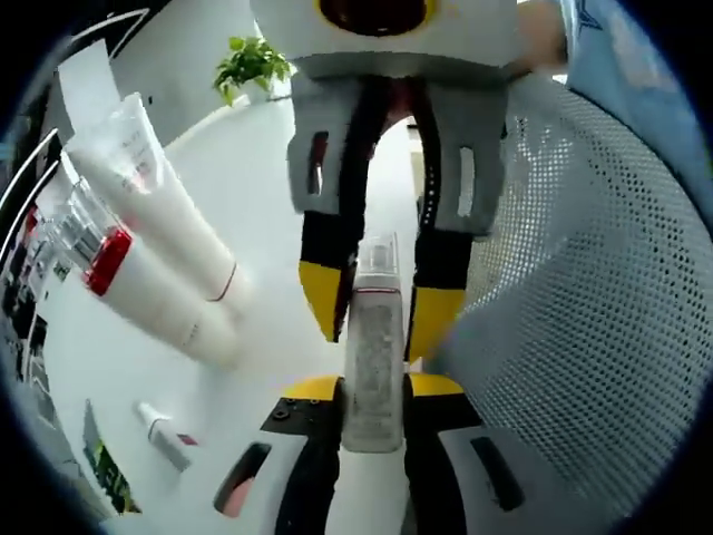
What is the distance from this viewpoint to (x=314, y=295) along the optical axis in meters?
0.109

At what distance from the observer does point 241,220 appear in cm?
25.9

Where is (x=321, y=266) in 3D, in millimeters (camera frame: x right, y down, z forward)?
(-17, 0, 102)

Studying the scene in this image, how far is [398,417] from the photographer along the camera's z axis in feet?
0.288

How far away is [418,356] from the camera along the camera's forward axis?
0.109 m

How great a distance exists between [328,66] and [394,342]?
0.121 metres

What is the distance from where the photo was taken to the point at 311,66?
2.39 inches

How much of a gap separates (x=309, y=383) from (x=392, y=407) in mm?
38

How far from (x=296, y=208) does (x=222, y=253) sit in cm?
9.6

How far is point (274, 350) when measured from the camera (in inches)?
6.33

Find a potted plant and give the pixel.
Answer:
[251, 61]

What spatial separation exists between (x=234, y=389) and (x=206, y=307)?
6.6 cm

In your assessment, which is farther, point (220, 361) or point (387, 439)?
point (220, 361)

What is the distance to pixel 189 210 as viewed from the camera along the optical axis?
12.1cm

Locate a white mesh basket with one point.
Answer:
[579,278]

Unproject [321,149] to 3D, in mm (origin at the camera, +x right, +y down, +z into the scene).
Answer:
(-16, -48, 88)

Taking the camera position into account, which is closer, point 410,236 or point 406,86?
point 406,86

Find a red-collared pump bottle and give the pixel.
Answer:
(123, 273)

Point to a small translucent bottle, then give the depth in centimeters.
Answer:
(373,357), 10.4 centimeters

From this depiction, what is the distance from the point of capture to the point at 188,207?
11.9 cm

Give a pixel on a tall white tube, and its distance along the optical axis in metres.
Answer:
(167, 212), 0.100 metres
